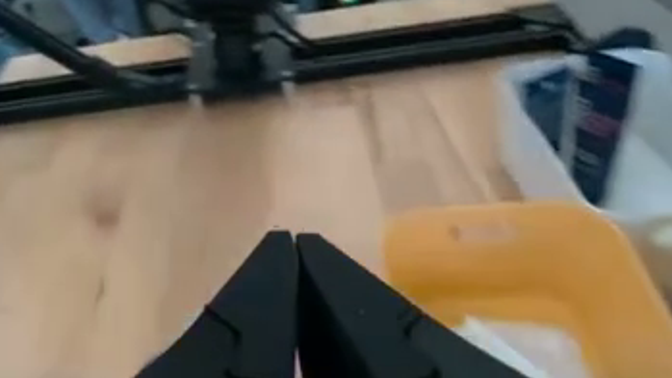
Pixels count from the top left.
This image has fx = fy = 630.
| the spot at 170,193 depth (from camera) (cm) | 58.3 |
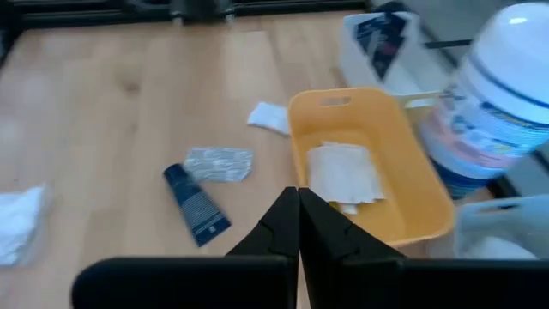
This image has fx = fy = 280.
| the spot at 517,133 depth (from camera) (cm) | 24.6 |
